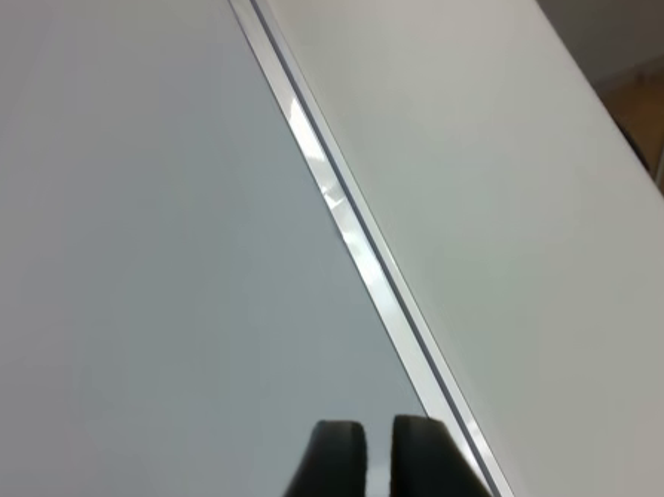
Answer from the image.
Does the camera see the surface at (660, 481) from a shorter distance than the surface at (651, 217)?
Yes.

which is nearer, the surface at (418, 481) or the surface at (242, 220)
The surface at (418, 481).

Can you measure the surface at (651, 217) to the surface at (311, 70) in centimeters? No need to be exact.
18 centimeters.

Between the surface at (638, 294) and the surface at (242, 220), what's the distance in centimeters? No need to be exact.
18 centimeters.

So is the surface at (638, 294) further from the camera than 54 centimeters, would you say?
No.

